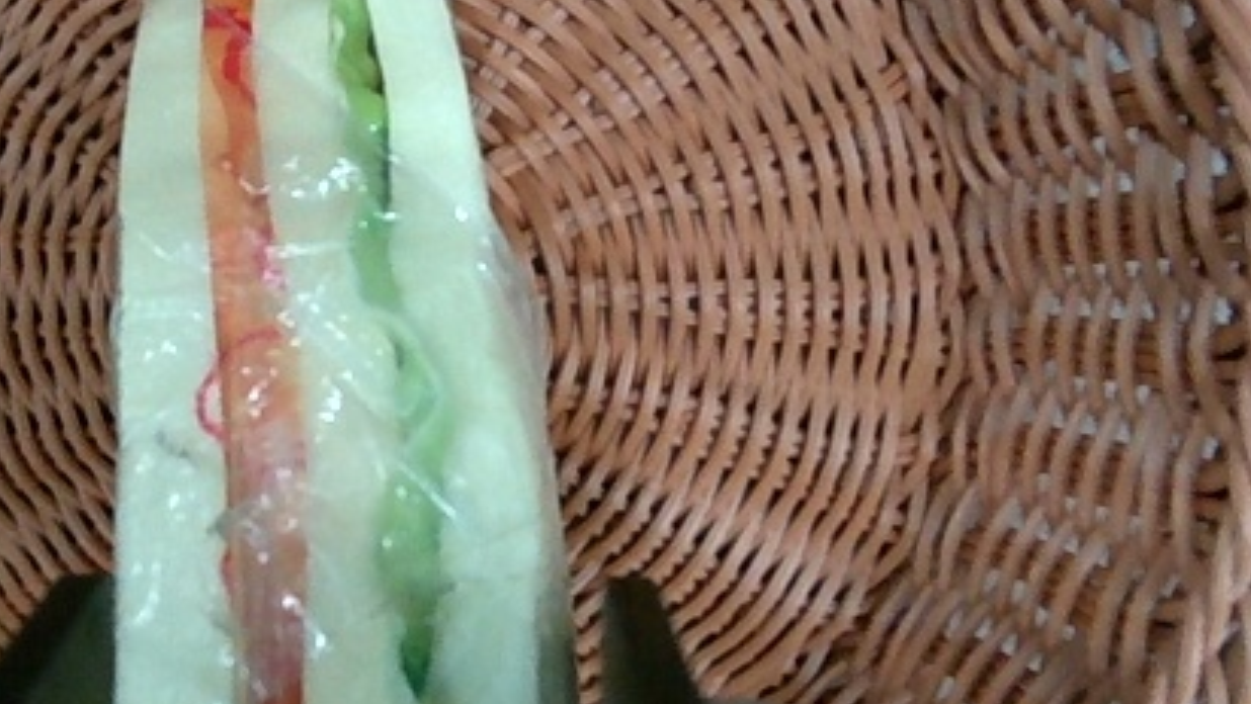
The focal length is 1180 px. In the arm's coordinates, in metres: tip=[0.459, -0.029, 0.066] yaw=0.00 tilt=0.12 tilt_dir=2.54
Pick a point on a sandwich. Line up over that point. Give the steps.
Sandwich: at (326, 514)
Going straight down, the gripper lands at: (364, 632)
Error right in the picture ≈ 0.001 m
Error up in the picture ≈ 0.028 m
Picture right, in the arm's axes = (cos(yaw), sin(yaw)) = (cos(0.00), sin(0.00)) = (1.000, 0.000)
Picture up, in the arm's axes = (-sin(yaw), cos(yaw)) = (0.000, 1.000)
Move = error right × picture right + error up × picture up = 0.001 × (1.000, 0.000) + 0.028 × (0.000, 1.000) = (0.001, 0.028) m
Target = tip + move = (0.459, -0.029) + (0.001, 0.028) = (0.460, -0.001) m
Length of the move = √(0.001² + 0.028²) = 0.028 m
Lined up already (within 0.02 m)? 0.028 ≥ 0.02, so no
